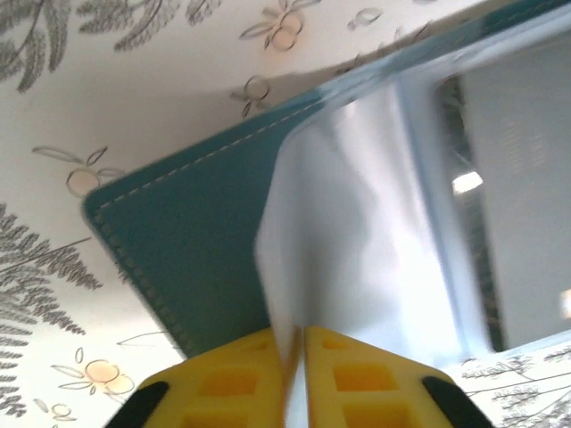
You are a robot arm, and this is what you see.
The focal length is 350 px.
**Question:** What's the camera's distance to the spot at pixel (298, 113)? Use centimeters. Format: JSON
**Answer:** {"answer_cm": 8.6}

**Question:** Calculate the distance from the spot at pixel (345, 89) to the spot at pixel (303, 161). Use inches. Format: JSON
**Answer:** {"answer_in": 0.8}

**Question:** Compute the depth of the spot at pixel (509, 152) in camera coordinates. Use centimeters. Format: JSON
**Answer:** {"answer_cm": 9.2}

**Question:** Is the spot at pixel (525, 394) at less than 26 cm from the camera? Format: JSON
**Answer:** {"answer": true}

